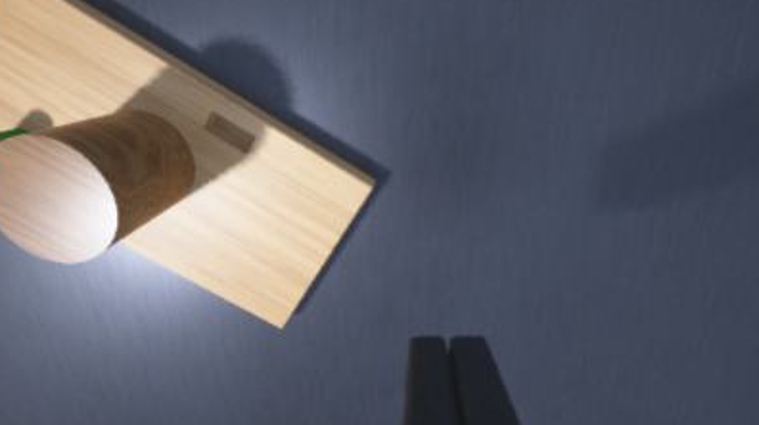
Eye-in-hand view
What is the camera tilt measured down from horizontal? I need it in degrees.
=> Approximately 67°.
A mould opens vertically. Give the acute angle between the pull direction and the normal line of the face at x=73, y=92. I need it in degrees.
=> Approximately 0°.
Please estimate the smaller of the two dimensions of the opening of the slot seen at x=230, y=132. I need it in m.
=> Approximately 0.007 metres.
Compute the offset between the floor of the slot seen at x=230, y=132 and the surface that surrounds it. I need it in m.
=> Approximately 0.007 metres.
